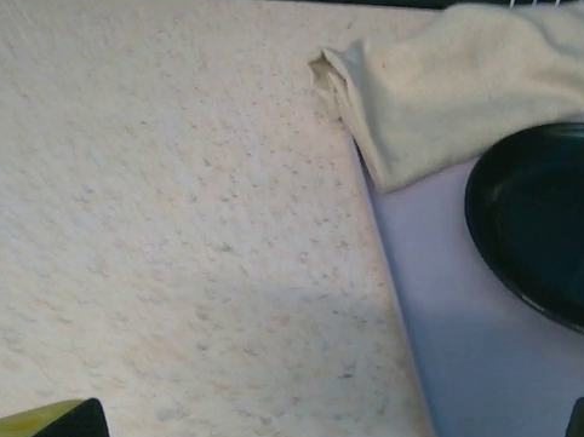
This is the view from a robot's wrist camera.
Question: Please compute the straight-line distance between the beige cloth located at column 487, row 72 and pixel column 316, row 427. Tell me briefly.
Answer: Straight line: 25 centimeters.

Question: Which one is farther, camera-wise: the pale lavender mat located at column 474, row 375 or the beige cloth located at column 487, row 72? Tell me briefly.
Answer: The beige cloth, it's more distant.

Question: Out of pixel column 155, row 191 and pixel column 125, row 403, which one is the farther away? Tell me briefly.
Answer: That's pixel column 155, row 191.

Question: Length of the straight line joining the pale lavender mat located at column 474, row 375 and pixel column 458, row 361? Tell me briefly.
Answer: roughly 1 centimeter

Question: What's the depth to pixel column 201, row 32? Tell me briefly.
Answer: It's about 43 centimeters away.

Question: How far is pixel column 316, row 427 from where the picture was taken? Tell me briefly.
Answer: Roughly 21 centimeters.

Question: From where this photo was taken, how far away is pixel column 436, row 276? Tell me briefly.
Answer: About 24 centimeters.

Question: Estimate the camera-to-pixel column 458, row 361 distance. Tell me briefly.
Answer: 22 centimeters, roughly.

